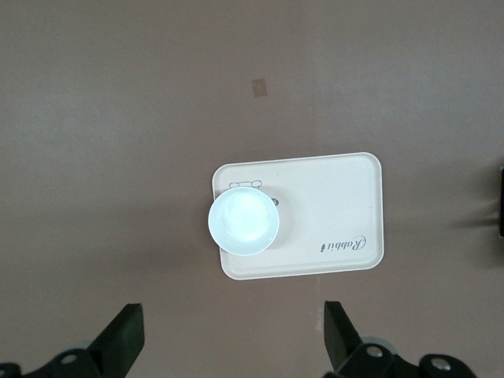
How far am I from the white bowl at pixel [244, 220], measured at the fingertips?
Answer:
38.7 cm
